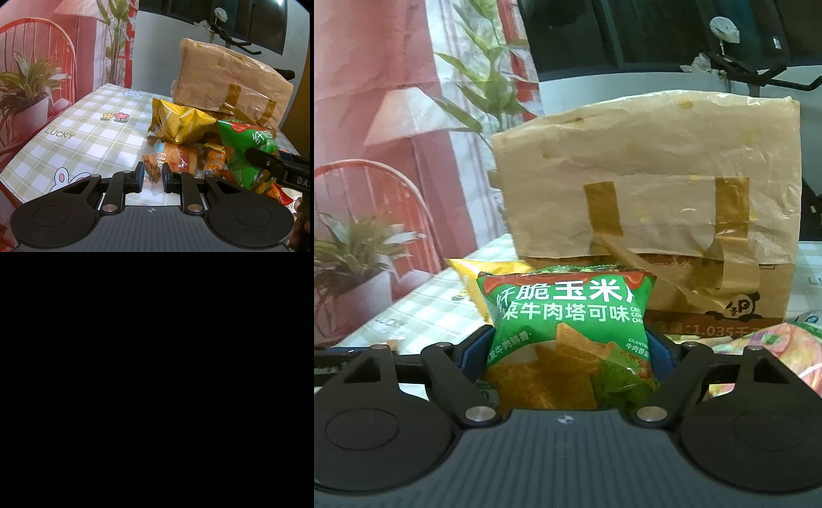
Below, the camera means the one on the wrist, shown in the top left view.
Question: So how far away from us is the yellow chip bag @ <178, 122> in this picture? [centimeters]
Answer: Its depth is about 25.1 centimeters.

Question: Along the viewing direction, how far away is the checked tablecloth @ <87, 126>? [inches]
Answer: Estimated at 13.6 inches.

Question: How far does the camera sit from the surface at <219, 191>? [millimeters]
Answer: The depth is 70 millimeters.

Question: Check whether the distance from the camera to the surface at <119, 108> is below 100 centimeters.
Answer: yep

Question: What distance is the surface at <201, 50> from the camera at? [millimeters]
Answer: Somewhere near 232 millimeters.

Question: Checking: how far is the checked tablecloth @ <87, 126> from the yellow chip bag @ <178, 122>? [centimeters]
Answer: Best guess: 23.1 centimeters.

